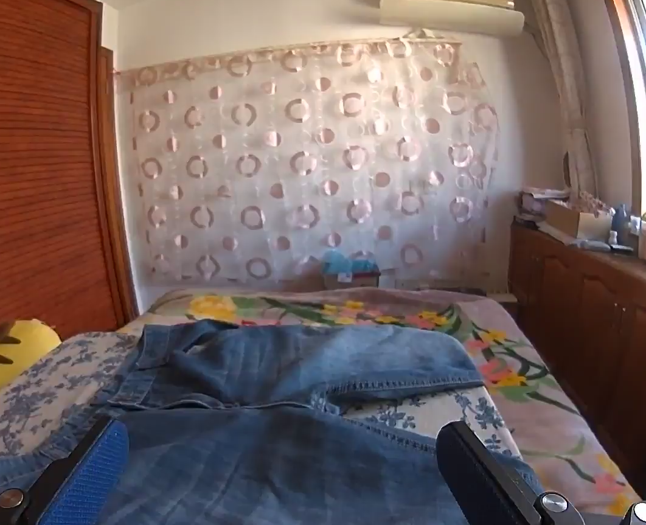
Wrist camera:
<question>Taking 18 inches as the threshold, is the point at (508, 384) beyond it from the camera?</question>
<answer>yep</answer>
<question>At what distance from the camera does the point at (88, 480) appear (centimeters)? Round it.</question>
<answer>approximately 7 centimeters</answer>
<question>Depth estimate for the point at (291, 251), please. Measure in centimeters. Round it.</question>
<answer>approximately 226 centimeters</answer>
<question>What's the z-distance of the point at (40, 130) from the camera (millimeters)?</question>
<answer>approximately 921 millimeters</answer>
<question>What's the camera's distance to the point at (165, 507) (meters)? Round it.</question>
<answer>approximately 0.23 meters</answer>
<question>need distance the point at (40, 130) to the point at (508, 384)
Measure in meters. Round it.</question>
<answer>approximately 1.60 meters</answer>
